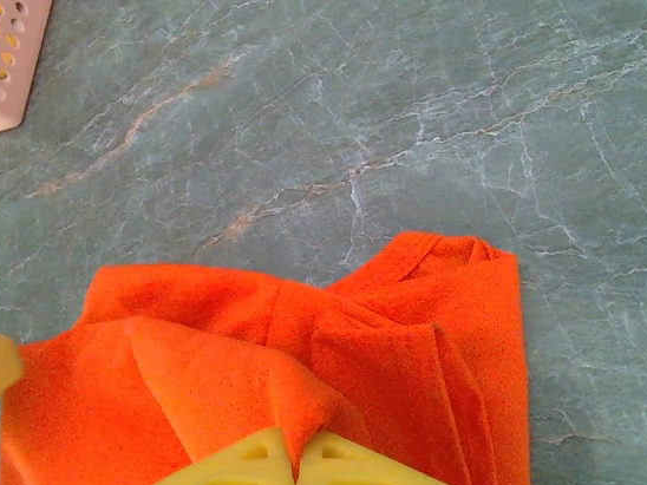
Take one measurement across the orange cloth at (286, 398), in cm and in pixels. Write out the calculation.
Real size ≈ 19.2 cm
Endpoints: (2, 401), (525, 396)
Size in the image = √((525 - 2)² + (401 - 396)²) = 523 px
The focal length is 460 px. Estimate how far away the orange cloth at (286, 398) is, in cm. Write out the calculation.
Depth = focal length × real size / size in the image = 460 × 19.2 / 523 = 16.9 cm
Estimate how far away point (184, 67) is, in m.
0.280
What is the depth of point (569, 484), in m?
0.145
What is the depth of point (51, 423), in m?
0.174
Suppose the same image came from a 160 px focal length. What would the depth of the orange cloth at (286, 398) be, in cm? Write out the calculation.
Depth = focal length × real size / size in the image = 160 × 19.2 / 523 = 5.9 cm
